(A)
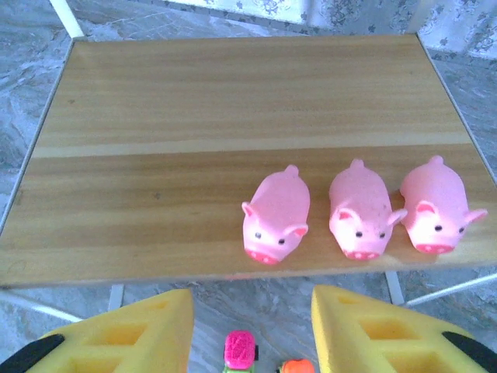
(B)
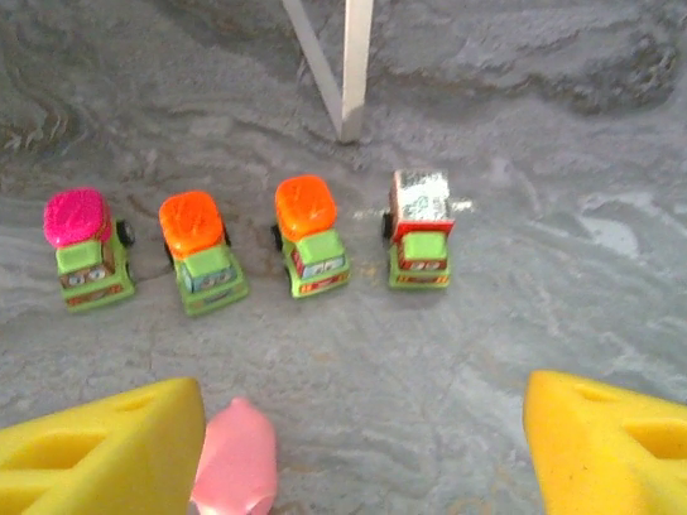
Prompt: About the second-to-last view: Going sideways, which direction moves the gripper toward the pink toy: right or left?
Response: right

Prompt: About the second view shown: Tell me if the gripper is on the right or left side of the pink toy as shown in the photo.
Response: right

